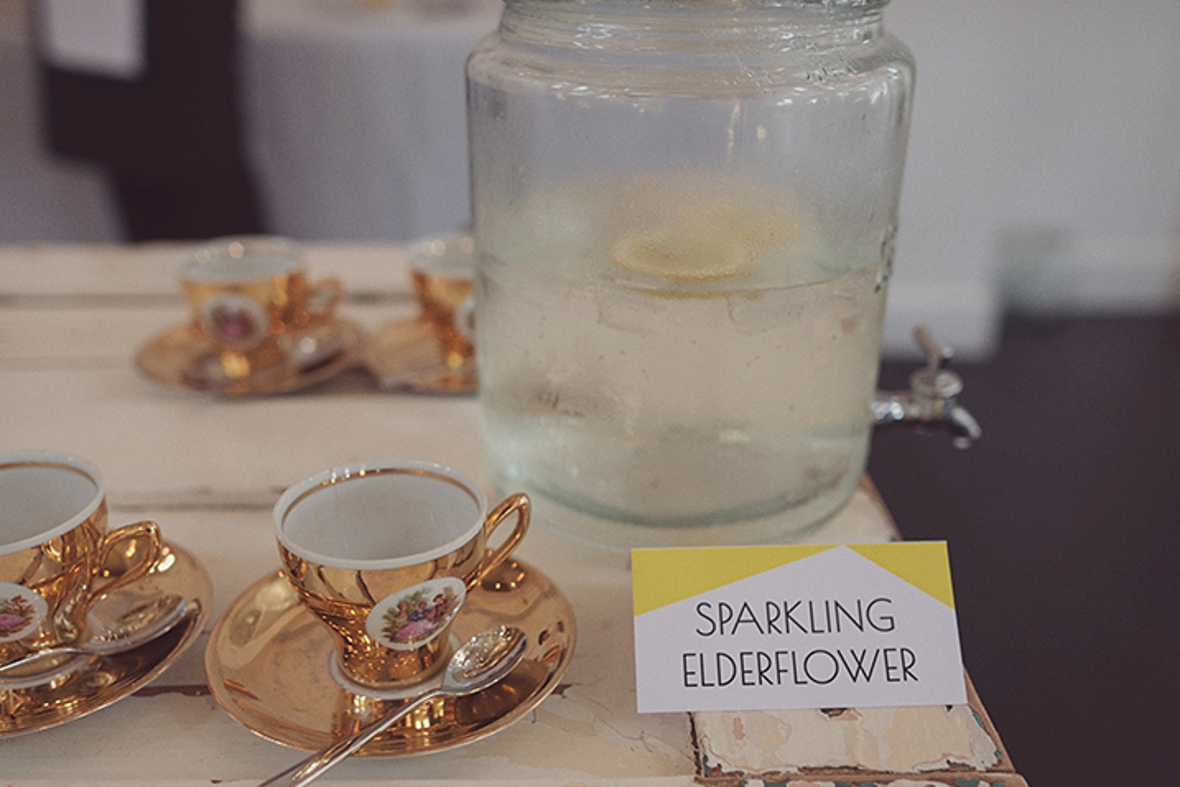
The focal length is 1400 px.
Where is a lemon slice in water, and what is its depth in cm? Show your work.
Position in the image: (683, 252)
Opposite edges: (613, 249), (754, 254)
Size in pixels = sqrt((754 - 613)**2 + (254 - 249)**2) = 141 px
Real size ~ 5.6 cm
Depth = focal length * real size / size in pixels = 1400 * 5.6 / 141 = 55.6 cm
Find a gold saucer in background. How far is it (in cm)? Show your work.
Position in the image: (287, 377)
Opposite edges: (137, 367), (357, 354)
Size in pixels = sqrt((357 - 137)**2 + (367 - 354)**2) = 220 px
Real size ~ 12.5 cm
Depth = focal length * real size / size in pixels = 1400 * 12.5 / 220 = 79.5 cm
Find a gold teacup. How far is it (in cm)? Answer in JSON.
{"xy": [12, 550], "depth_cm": 48.1}
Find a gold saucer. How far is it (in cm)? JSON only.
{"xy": [17, 700], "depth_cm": 50.9}
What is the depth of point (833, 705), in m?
0.506
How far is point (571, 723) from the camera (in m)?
0.516
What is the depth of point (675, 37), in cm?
53.4
